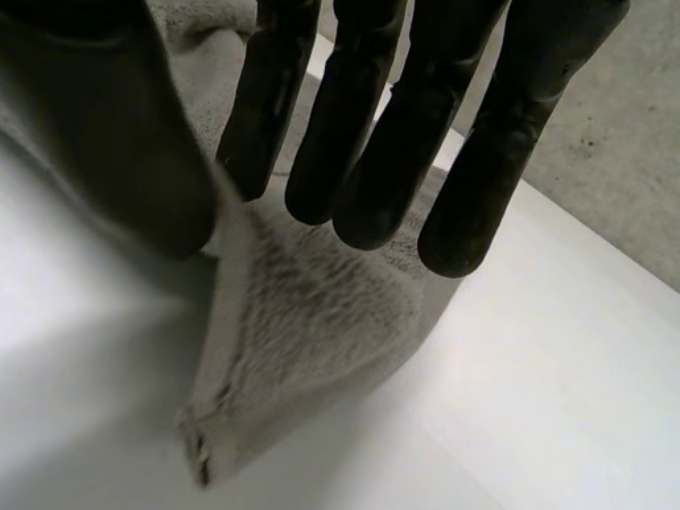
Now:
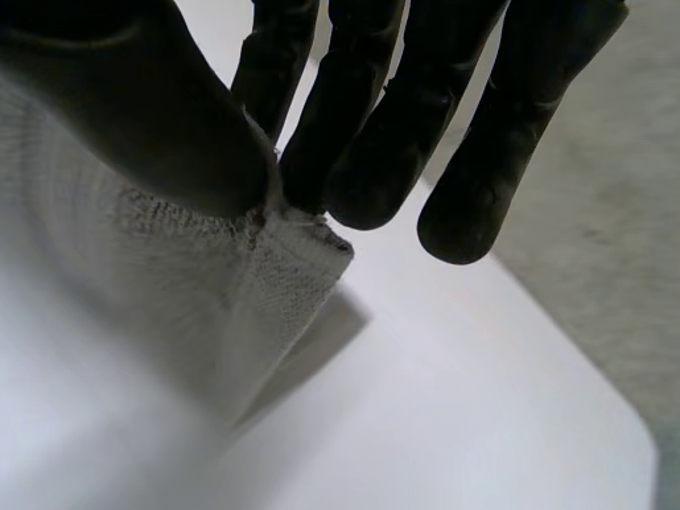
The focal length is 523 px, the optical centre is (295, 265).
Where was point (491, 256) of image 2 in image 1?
[653, 275]
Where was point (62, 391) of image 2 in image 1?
[383, 424]
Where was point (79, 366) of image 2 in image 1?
[387, 388]
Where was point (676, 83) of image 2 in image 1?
out of view
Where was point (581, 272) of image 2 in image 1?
out of view
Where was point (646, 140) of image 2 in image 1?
out of view
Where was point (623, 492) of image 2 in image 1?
out of view
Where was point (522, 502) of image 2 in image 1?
out of view
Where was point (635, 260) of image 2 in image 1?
out of view
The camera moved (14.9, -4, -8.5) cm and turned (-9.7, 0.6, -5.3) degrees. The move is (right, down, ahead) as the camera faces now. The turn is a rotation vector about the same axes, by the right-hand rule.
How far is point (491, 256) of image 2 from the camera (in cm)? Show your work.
Same point in image 1: (653, 275)
Lens distortion: small
Corrected for the turn = (653, 275) rotated by (9.7, -0.6, 5.3) degrees = (649, 219)
Disparity in x = 649 - 491 = 158 px
Pixels from centre = 649 - 295 = 354 px
Depth = (focal length * move right - pixels from centre * move ahead) / disparity = (523 * 14.9 - 354 * (-8.5)) / 158 = (7792.7 - (-3009)) / 158 = 10801.7 / 158 = 68.4 cm
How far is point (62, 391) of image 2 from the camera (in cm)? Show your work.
Same point in image 1: (383, 424)
Lens distortion: small
Corrected for the turn = (383, 424) rotated by (9.7, -0.6, 5.3) degrees = (364, 338)
Disparity in x = 364 - 62 = 302 px
Pixels from centre = 364 - 295 = 69 px
Depth = (focal length * move right - pixels from centre * move ahead) / disparity = (523 * 14.9 - 69 * (-8.5)) / 302 = (7792.7 - (-586.5)) / 302 = 8379.2 / 302 = 27.7 cm
